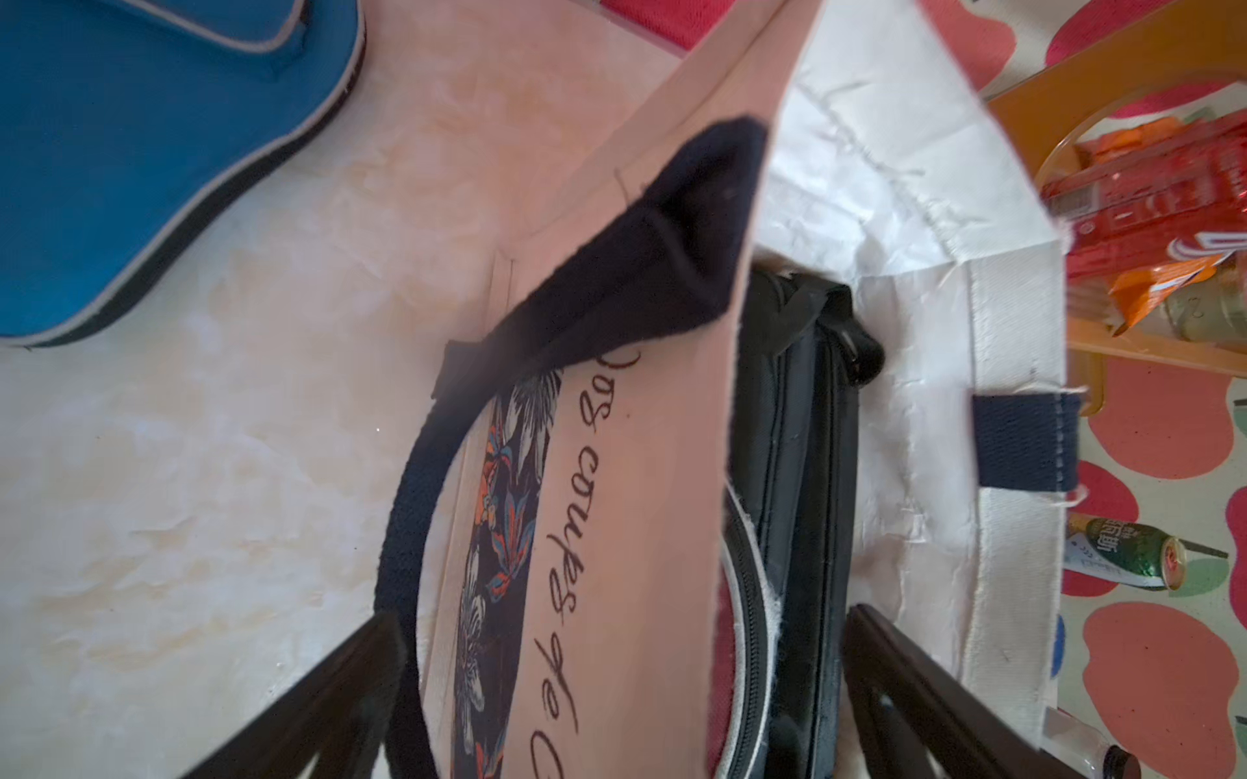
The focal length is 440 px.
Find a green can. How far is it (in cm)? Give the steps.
Pixel: (1127, 553)
Endpoints: (1120, 582), (1131, 523)
Span in the image = √((1131 - 1120)² + (582 - 523)²) = 60 px
Actual span ≈ 6.3 cm
Distance from the camera = focal length × actual span / span in the image = 440 × 6.3 / 60 = 46.2 cm
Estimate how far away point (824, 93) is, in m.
0.128
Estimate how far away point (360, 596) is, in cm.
27.6
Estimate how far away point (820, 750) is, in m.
0.188
